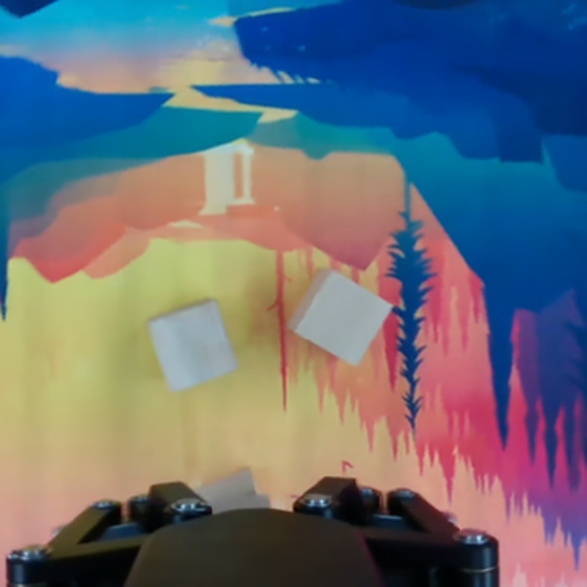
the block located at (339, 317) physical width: 3 cm
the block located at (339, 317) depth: 30 cm
